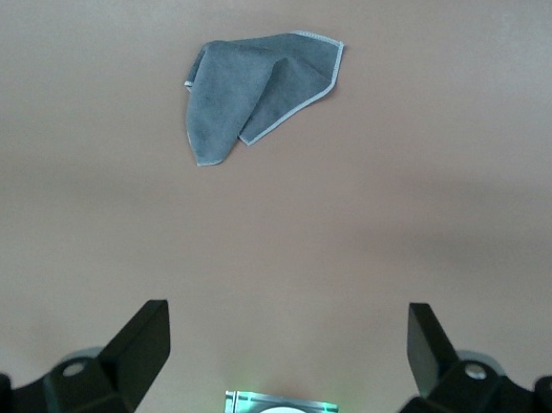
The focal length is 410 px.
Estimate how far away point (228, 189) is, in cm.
61.0
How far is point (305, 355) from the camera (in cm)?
67.7
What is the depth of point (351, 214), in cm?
61.8
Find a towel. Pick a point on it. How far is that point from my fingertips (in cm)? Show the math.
Where the fingertips would meet: pixel (292, 310), depth ≈ 16.4 cm
Towel: pixel (248, 85), depth ≈ 55.0 cm
Ahead = object depth - fingertip depth = 55.0 - 16.4 = 38.6 cm
Right of the fingertips ≈ -8.6 cm
Down from the fingertips ≈ -16.5 cm
Total distance = sqrt(ahead^2 + right^2 + down^2) = sqrt(38.6^2 + (-8.6)^2 + (-16.5)^2) = 42.9 cm
